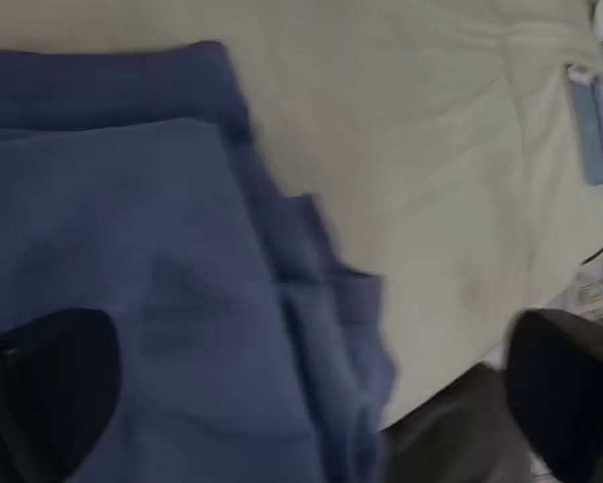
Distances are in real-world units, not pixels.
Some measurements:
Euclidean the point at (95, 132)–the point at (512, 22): 13.4 inches
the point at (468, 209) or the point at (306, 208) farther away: the point at (468, 209)
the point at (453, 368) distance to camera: 10.0 inches
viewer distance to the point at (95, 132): 4.5 inches
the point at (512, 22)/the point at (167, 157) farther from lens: the point at (512, 22)
